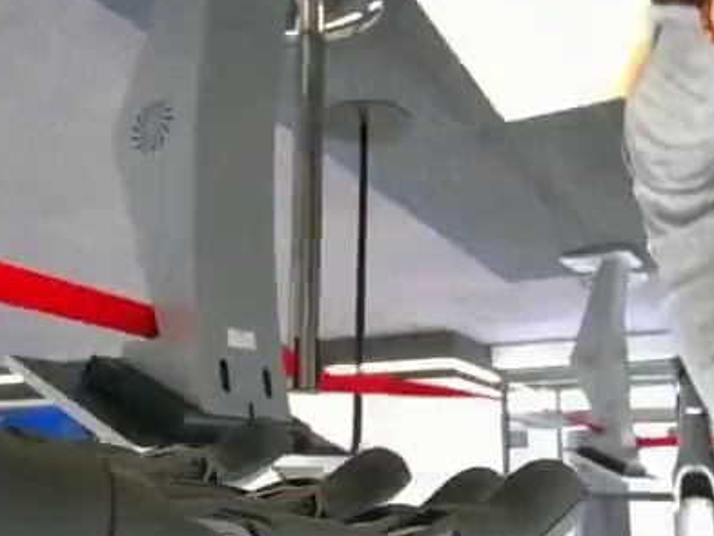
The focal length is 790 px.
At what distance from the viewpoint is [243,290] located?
1.242 m

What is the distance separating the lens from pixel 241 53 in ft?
4.390

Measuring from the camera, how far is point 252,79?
53.26 inches

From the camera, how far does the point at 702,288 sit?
0.740m

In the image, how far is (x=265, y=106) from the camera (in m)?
1.367

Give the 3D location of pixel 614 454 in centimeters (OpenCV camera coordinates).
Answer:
(114.6, 83.3, 348.5)

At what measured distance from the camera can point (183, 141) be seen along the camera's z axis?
124.1 cm

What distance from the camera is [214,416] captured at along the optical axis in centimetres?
111.6

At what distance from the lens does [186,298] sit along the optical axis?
45.71 inches

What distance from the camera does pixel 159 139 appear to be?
127.2 centimetres
